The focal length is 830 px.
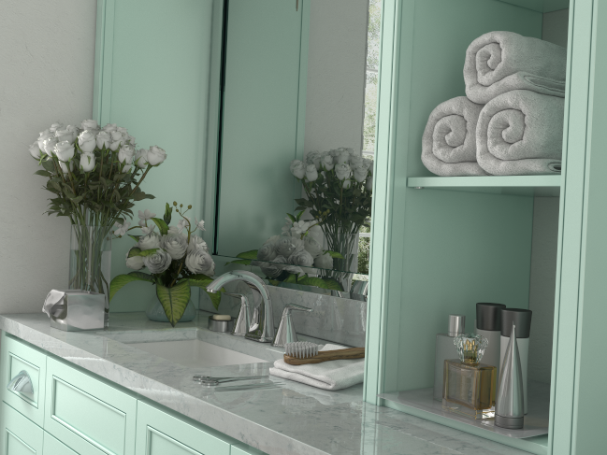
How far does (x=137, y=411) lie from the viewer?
1.85m

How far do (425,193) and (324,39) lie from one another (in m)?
1.00

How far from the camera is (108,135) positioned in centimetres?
254

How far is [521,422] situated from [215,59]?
1993mm

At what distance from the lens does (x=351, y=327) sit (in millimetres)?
2364

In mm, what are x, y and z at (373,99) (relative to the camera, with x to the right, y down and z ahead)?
(197, -361, 2333)

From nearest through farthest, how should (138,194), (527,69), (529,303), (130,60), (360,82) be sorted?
1. (527,69)
2. (529,303)
3. (360,82)
4. (138,194)
5. (130,60)

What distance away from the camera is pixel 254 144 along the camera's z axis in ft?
9.27

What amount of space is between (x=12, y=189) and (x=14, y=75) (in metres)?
0.37

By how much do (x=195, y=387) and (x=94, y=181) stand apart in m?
1.25

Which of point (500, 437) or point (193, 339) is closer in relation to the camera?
point (500, 437)

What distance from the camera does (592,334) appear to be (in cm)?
128

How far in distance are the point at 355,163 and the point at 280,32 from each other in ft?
2.00

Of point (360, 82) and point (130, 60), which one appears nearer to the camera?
point (360, 82)

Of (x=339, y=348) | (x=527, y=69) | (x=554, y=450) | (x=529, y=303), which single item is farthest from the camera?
(x=339, y=348)

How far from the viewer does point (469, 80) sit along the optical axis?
1.54m

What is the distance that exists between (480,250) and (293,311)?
94 cm

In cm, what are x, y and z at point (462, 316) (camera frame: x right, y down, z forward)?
(30, 17, 159)

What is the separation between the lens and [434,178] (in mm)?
1583

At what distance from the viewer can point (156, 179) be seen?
2.96 metres

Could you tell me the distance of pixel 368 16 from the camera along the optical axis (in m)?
2.36

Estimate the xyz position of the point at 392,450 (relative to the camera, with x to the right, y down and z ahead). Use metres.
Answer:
(0.14, 0.36, 1.32)

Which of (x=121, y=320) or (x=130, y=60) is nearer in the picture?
(x=121, y=320)
